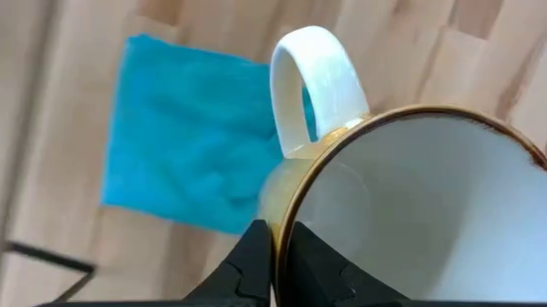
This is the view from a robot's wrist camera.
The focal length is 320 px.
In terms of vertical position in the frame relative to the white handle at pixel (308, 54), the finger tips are further down.
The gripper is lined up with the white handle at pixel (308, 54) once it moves 8mm right and 59mm up.
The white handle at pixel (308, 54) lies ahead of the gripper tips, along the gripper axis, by 15mm.
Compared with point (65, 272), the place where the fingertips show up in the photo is higher.
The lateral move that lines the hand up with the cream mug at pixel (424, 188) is 55mm right.
